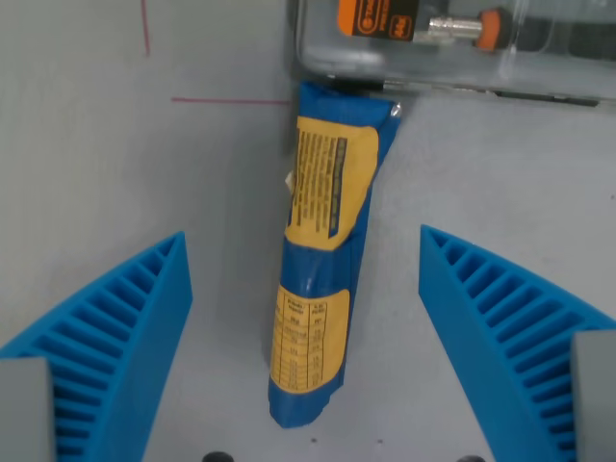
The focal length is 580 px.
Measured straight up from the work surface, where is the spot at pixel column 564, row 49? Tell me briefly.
It's 0.019 metres up.
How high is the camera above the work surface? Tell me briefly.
It's 0.224 metres up.
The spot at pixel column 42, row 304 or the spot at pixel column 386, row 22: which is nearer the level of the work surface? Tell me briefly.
It's the spot at pixel column 42, row 304.
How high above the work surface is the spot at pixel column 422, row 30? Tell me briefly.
Its height is 0.020 metres.
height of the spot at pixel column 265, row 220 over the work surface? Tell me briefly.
It's 0.000 metres up.
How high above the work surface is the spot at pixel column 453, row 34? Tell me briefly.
Its height is 0.019 metres.
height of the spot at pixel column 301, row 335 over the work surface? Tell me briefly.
It's 0.037 metres up.
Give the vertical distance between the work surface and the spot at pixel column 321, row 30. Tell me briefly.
Its height is 0.018 metres.
